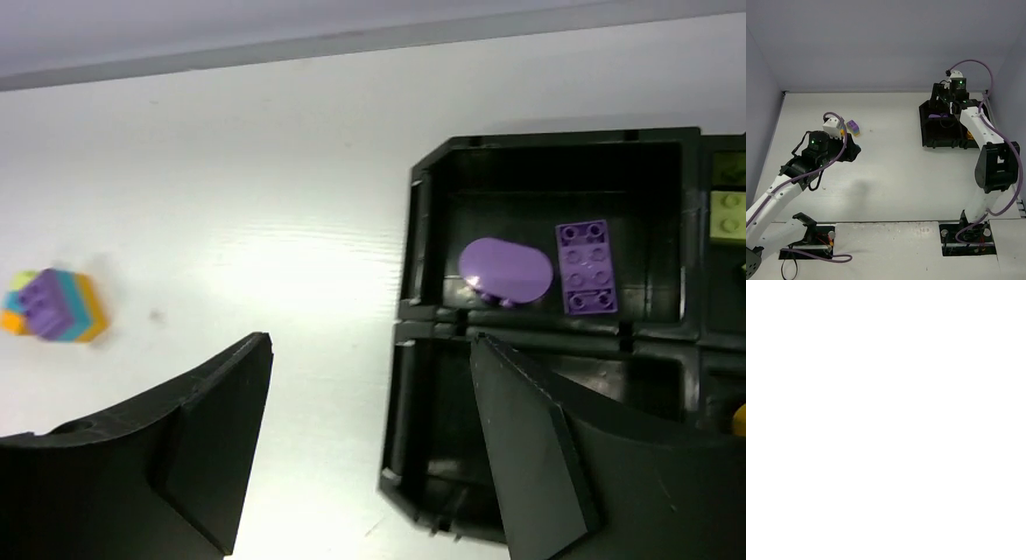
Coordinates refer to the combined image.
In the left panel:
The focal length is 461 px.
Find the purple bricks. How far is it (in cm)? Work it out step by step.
Position in the image: (585, 269)
Edges: (560, 272), (612, 265)
Size in pixels = √((612 - 560)² + (272 - 265)²) = 52 px
Physical size ≈ 3.3 cm
Depth = focal length × physical size / size in pixels = 461 × 3.3 / 52 = 29.3 cm
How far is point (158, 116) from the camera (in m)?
0.480
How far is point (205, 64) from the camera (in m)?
0.481
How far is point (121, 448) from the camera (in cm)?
6.4
